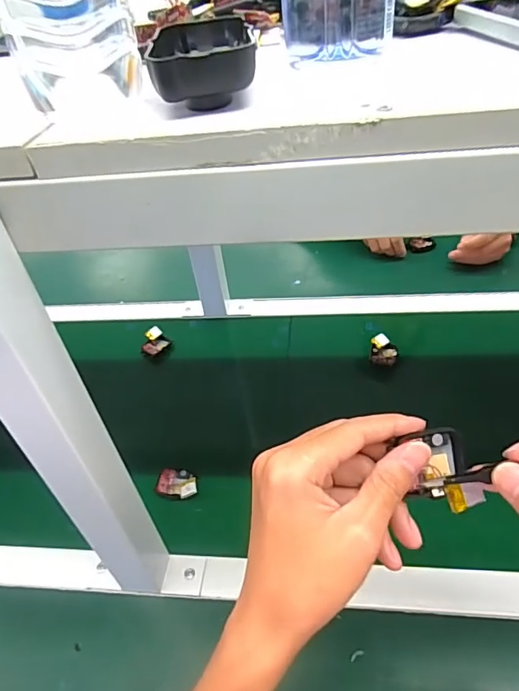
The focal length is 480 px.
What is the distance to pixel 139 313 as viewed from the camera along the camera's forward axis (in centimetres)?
77.1

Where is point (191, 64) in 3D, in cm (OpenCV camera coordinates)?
(-3.1, -12.9, 22.1)

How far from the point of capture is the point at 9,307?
26.4 cm

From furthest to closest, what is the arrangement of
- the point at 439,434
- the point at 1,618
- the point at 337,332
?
the point at 337,332, the point at 1,618, the point at 439,434

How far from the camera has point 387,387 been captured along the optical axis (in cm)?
128.3

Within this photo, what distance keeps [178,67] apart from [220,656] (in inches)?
11.52

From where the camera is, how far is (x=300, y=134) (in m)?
0.216

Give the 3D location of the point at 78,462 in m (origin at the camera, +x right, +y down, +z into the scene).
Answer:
(-0.125, 0.081, 0.334)

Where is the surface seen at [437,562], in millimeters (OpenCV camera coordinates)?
(249, 303, 675)

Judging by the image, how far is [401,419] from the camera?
28.2cm

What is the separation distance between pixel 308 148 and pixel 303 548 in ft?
0.632

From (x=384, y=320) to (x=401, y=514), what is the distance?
3.515 ft

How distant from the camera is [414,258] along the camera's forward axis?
2.861 ft

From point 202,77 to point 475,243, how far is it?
0.674 metres

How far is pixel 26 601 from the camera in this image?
498mm

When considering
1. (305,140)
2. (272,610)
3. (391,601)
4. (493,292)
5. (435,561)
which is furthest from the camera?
(493,292)

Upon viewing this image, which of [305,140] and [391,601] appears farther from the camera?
[391,601]

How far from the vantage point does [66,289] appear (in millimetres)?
1020

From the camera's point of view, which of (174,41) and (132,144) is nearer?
(132,144)

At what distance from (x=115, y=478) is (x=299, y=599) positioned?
0.202 metres

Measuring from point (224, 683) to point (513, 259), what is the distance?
0.835 metres

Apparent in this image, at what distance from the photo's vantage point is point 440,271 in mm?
868

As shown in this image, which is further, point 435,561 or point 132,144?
point 435,561
